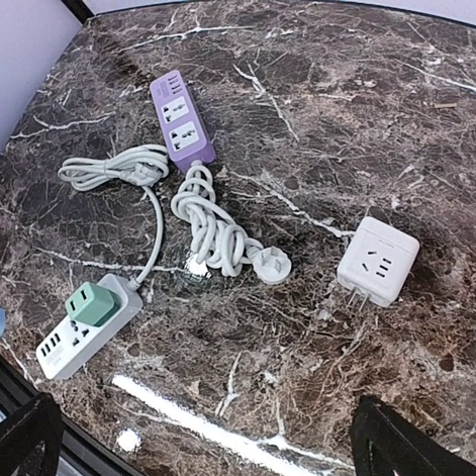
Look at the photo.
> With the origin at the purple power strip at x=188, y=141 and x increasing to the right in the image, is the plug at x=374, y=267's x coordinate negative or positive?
Positive.
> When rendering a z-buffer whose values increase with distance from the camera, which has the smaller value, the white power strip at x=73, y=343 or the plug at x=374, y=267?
The plug.
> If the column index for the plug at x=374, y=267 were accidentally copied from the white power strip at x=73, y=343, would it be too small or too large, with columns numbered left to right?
Too small.
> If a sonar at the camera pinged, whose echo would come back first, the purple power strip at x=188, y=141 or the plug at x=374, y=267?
The plug.
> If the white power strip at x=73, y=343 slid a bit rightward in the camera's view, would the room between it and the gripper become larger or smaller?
Smaller.
